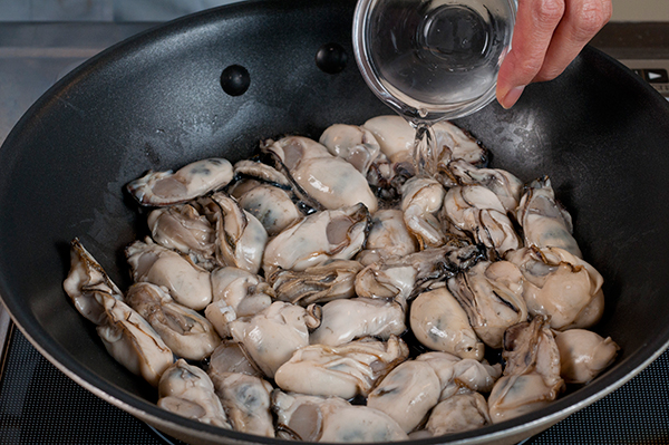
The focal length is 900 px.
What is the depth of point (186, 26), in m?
0.46
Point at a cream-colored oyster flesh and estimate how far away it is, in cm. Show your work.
Position in the image: (340, 367)
Opposite edges: (274, 379), (408, 354)
Apparent span = √((408 - 274)² + (379 - 354)²) = 136 px
True span ≈ 5.6 cm
Distance = focal length × true span / apparent span = 900 × 5.6 / 136 = 37.1 cm
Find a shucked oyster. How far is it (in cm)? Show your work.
Position in the image: (115, 318)
Opposite edges: (71, 243), (160, 376)
Apparent span = √((160 - 71)² + (376 - 243)²) = 160 px
True span ≈ 6.7 cm
Distance = focal length × true span / apparent span = 900 × 6.7 / 160 = 37.7 cm
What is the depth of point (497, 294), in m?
0.39
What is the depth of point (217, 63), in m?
0.48
